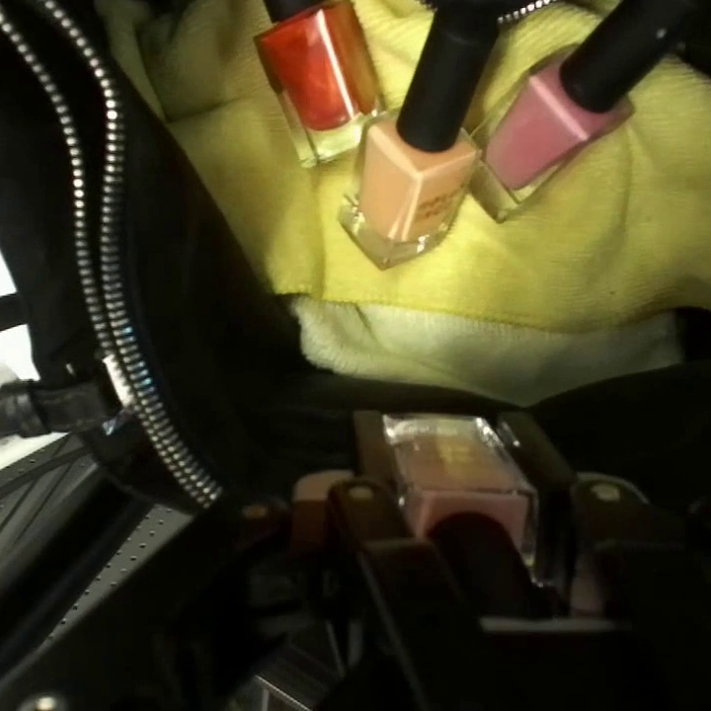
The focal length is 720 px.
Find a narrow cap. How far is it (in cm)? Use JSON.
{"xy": [461, 38], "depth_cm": 18.6}
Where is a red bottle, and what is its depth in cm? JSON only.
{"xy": [312, 50], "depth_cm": 21.7}
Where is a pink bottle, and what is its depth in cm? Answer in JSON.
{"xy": [563, 107], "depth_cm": 19.3}
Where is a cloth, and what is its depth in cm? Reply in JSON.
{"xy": [685, 218], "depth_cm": 21.9}
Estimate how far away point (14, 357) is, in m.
0.395
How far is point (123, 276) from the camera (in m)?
0.166
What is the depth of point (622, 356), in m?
0.251
